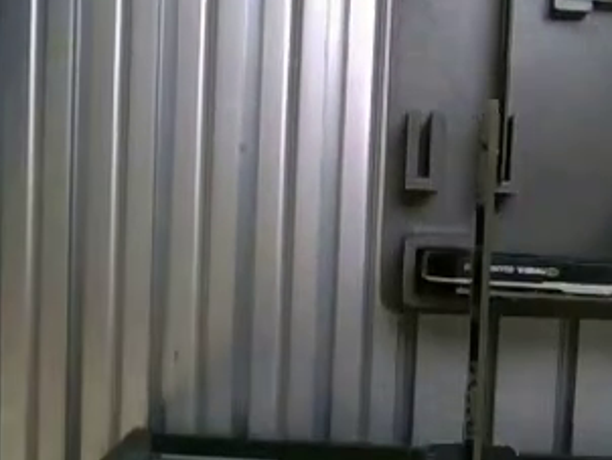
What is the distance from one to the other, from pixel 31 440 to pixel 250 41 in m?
0.218

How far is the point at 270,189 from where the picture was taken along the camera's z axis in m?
0.385

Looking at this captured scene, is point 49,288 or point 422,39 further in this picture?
point 49,288

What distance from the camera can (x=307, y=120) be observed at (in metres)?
0.382

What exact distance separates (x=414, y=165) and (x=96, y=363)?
0.179 metres

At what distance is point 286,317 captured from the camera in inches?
15.24

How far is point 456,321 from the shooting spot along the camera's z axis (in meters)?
0.381

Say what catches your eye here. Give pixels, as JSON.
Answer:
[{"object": "ram", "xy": [477, 268]}]

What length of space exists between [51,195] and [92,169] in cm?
2.3

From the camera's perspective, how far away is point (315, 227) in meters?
0.384

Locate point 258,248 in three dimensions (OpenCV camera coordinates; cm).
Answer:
(-2.2, 0.9, 38.7)

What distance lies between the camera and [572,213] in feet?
1.193

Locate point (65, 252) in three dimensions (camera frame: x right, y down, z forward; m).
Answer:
(-0.112, 0.011, 0.394)

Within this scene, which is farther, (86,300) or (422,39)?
(86,300)

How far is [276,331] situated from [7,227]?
136 mm

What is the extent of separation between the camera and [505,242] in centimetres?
36.7

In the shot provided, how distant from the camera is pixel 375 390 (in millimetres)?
385
